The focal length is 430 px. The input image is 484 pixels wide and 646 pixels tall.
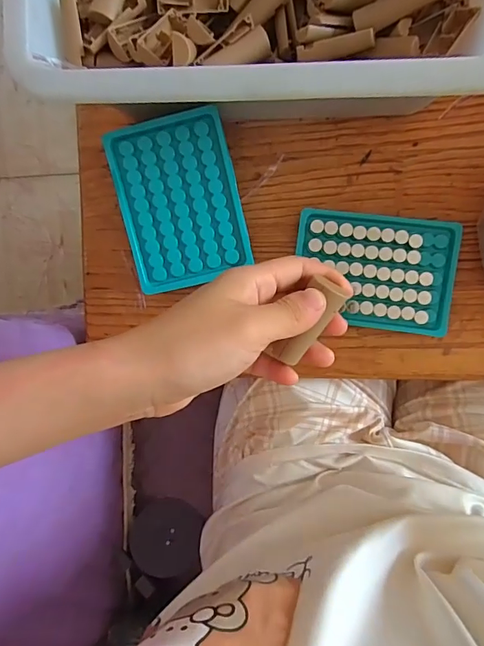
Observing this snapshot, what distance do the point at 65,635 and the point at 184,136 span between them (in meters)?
0.464

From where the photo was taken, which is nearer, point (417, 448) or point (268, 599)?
point (268, 599)

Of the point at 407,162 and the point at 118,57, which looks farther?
the point at 407,162

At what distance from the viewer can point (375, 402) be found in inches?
16.47

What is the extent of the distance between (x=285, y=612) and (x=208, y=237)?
26.5 centimetres

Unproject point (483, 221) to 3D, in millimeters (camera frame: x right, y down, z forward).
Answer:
(197, -83, 355)

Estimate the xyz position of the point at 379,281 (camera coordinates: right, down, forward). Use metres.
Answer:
(0.116, -0.035, 0.365)

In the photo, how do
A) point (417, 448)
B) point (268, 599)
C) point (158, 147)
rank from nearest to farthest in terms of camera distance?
point (268, 599)
point (158, 147)
point (417, 448)

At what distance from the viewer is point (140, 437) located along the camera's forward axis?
515mm

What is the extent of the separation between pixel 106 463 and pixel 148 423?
0.065 metres

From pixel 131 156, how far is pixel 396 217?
8.87 inches

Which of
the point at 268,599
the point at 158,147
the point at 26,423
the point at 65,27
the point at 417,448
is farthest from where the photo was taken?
the point at 417,448

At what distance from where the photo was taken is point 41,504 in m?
0.374

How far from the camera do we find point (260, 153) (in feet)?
1.251

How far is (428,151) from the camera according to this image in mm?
365

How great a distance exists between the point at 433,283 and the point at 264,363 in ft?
0.637

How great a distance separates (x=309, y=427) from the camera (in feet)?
1.321

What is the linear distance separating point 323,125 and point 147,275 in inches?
7.76

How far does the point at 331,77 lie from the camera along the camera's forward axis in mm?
273

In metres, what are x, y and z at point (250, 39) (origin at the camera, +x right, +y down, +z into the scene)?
(0.006, -0.196, 0.299)

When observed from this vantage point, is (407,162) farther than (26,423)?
Yes

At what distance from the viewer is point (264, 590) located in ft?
0.831

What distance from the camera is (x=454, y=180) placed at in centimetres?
36.4
